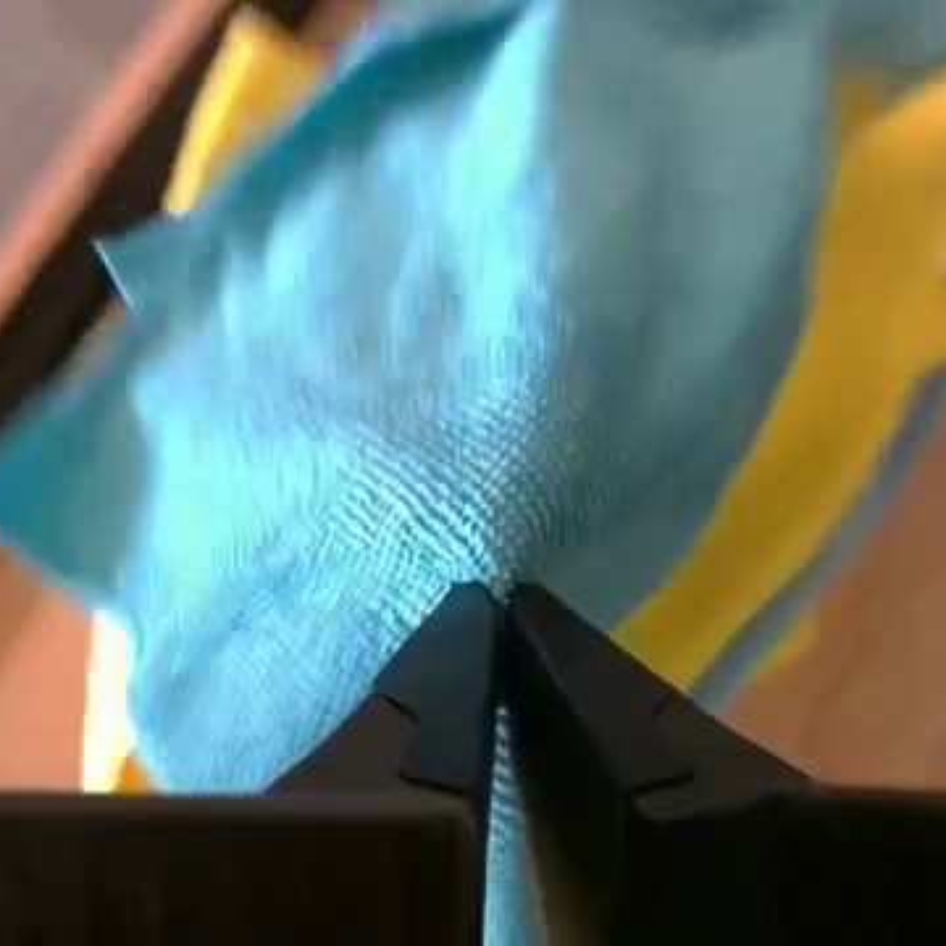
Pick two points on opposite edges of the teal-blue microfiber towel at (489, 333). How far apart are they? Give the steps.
Real size ≈ 19.6 cm
Edge pixels: (121, 621), (831, 67)
Size in pixels = √((831 - 121)² + (621 - 67)²) = 901 px
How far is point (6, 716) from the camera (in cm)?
26.2
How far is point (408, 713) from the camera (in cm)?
7.0
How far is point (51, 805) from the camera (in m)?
0.035
